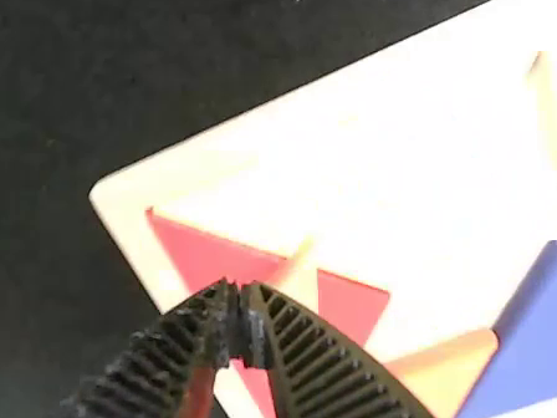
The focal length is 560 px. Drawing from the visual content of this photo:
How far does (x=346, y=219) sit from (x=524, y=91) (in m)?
0.054

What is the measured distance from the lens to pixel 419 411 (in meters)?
0.089

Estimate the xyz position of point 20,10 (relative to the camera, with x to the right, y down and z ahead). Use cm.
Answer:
(-6.0, -4.6, 13.2)

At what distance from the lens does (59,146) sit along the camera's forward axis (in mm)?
145

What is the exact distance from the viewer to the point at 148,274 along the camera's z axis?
0.524 ft

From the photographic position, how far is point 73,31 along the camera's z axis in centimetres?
13.4

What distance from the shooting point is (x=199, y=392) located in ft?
0.338

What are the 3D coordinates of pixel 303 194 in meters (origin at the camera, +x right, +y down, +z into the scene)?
(0.007, -0.004, 0.151)

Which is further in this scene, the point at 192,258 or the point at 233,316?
the point at 192,258

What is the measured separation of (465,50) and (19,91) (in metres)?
0.109

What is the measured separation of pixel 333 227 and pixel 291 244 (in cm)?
1.3

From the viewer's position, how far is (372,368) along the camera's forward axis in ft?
0.321

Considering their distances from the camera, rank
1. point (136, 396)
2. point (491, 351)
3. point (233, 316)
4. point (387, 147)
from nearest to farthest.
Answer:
point (136, 396) < point (233, 316) < point (387, 147) < point (491, 351)

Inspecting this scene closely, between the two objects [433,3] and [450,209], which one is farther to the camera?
[450,209]

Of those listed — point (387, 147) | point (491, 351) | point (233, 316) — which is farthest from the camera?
point (491, 351)

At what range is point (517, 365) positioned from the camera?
0.173 metres

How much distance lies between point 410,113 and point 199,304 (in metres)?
0.071

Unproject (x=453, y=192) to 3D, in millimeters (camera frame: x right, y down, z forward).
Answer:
(47, -4, 152)

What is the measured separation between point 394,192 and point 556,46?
51 mm

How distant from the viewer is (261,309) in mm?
117

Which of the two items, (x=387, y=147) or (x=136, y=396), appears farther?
(x=387, y=147)

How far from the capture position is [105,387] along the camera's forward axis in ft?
0.302
